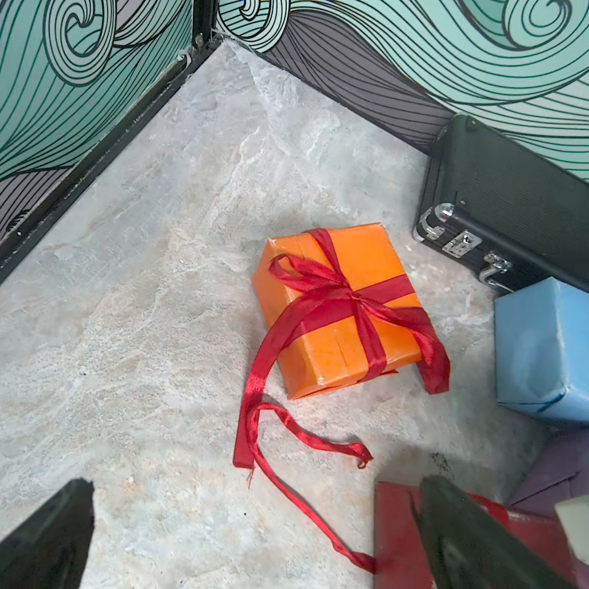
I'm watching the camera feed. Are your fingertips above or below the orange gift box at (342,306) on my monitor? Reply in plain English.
The fingertips appear below the orange gift box at (342,306) in the picture.
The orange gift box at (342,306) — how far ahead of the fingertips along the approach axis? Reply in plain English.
The along-axis distance from the fingertips to the orange gift box at (342,306) works out to 200 mm.
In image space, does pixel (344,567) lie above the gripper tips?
No.
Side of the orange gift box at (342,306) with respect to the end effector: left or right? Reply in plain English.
Relative to my fingers, the orange gift box at (342,306) is on my right.
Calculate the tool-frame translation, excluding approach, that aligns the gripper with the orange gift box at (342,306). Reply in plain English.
The sideways and vertical offset from the gripper's axis to the orange gift box at (342,306) is 78 mm right and 50 mm down.
